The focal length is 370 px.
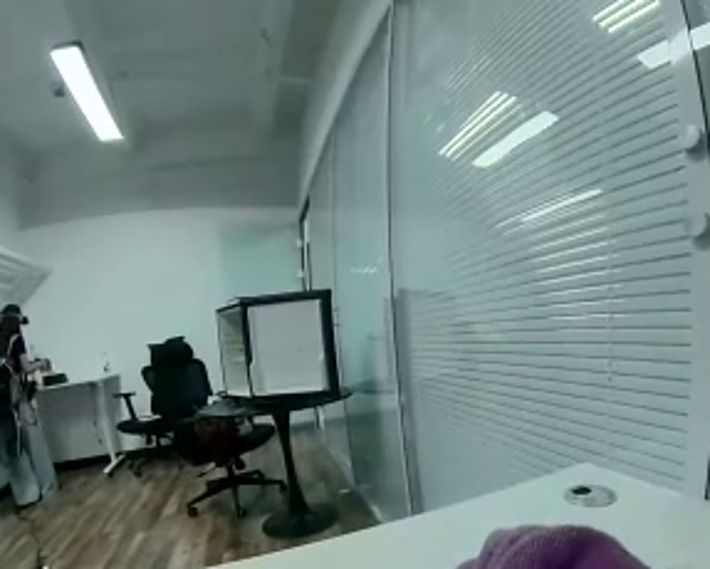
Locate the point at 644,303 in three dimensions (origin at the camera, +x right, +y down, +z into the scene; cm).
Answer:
(36.5, 0.3, 39.3)

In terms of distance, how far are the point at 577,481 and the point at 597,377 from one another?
166 millimetres

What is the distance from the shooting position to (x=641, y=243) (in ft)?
1.33

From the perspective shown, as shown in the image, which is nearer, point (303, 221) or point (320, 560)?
point (320, 560)

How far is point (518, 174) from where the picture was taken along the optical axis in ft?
2.28

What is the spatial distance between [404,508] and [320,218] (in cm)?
222.9

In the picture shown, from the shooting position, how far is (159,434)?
11.016 ft

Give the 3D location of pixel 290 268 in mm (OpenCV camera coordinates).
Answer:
(-702, -181, 4437)

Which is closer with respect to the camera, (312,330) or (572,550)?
(572,550)

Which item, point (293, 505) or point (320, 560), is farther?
point (293, 505)

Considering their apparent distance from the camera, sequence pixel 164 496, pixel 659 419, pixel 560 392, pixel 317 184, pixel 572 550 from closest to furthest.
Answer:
pixel 572 550 → pixel 659 419 → pixel 560 392 → pixel 164 496 → pixel 317 184

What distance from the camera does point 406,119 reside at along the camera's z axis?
1.31 metres

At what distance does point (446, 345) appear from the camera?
0.96 metres

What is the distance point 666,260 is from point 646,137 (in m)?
0.18

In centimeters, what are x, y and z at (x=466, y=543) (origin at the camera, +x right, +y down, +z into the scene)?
(9.3, 24.7, 29.4)

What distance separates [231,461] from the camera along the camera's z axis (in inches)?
94.63

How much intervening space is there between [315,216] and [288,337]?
1886mm

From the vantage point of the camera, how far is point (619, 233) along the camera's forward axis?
44.7 cm

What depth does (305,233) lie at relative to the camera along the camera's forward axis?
4.11 metres

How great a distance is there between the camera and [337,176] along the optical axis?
96.73 inches

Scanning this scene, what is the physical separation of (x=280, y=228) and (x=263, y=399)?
3.06 meters

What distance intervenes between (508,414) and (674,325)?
1.361ft

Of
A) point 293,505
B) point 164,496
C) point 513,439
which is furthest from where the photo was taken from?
point 164,496
